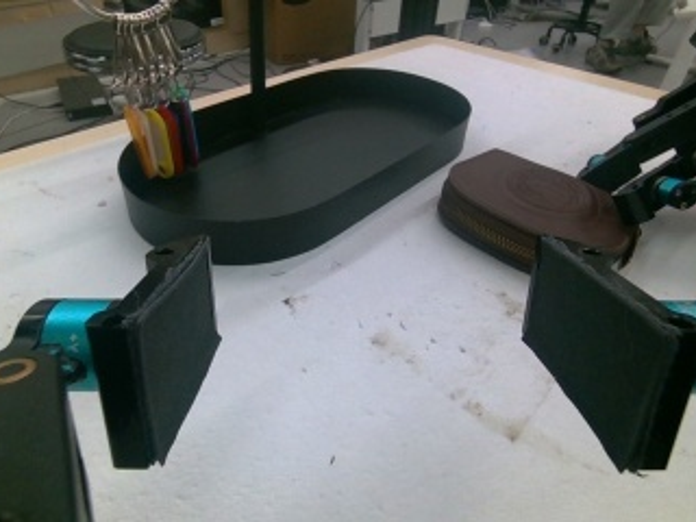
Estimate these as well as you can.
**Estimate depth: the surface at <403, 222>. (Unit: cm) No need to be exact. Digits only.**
30

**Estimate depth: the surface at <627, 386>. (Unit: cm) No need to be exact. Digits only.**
8

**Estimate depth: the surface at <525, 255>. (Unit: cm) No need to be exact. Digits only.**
26

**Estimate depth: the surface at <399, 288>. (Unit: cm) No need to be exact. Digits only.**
25

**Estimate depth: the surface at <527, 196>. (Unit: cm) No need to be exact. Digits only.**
28

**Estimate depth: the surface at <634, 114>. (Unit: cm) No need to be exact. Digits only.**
48

